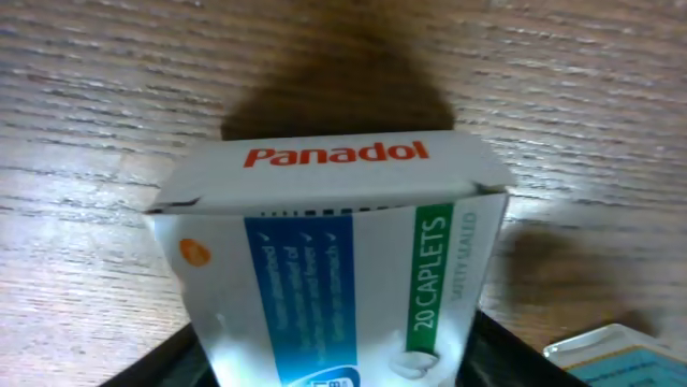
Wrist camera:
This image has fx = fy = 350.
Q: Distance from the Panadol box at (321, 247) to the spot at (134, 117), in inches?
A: ~1.9 inches
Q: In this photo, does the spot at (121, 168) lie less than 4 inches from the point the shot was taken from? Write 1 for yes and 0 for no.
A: 1
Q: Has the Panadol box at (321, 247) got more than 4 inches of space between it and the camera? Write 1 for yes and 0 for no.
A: 0
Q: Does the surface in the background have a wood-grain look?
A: Yes, it does.
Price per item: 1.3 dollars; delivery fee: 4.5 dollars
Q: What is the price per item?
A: The price per item is 1.3 dollars.
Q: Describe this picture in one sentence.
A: A white Panadol box is held by a dark gripper above a brown wood-grain surface, with part of a teal and white item at the lower right.
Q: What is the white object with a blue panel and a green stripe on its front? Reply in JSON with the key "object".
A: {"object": "Panadol box"}
